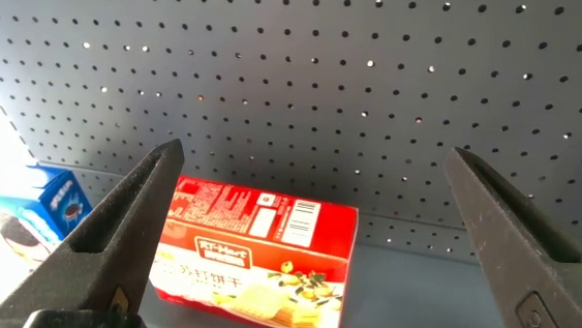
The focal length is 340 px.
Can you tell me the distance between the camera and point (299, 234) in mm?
268

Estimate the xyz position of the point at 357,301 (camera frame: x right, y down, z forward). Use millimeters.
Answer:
(76, 157, 381)

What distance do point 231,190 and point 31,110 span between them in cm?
34.8

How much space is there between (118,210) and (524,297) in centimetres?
10.7

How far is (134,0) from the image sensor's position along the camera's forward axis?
0.320 metres

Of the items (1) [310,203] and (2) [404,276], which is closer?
(1) [310,203]

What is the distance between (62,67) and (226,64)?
0.698ft

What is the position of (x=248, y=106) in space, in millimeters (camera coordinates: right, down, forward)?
(-45, -61, 362)

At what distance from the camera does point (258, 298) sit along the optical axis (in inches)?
12.28

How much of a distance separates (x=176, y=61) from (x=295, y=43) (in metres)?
0.130

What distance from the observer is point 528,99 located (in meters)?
0.285

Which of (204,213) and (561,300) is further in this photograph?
(204,213)

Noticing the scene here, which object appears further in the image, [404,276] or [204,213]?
[404,276]

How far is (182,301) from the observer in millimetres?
368

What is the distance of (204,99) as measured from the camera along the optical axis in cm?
37.1

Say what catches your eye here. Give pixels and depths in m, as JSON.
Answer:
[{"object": "blue package", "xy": [50, 207], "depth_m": 0.330}]

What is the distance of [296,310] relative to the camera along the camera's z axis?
30.7 cm

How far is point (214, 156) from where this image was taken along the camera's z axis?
421 mm
